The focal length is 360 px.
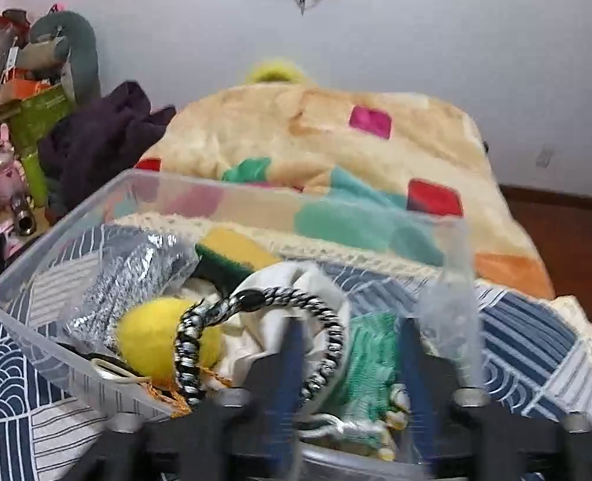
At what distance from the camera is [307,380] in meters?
0.115

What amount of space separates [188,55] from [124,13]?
41.6 centimetres

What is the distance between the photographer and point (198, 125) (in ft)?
2.352

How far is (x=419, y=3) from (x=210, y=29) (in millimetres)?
859

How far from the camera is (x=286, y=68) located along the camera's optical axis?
1378mm

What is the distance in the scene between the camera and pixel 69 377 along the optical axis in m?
0.149

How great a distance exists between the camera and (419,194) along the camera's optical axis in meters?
0.516

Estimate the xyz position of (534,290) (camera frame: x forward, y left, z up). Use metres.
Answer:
(0.365, -0.284, -0.060)

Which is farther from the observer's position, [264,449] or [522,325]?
[522,325]

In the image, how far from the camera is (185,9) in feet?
4.185

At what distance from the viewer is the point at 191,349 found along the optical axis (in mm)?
93

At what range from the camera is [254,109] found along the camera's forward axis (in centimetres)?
71.6

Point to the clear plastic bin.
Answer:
[66,229]

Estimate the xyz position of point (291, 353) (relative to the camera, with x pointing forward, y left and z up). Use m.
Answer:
(0.097, 0.002, -0.031)

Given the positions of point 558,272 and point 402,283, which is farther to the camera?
point 558,272

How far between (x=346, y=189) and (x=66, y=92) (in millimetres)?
1555

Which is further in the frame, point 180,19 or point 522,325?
point 180,19

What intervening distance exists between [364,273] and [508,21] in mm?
1464
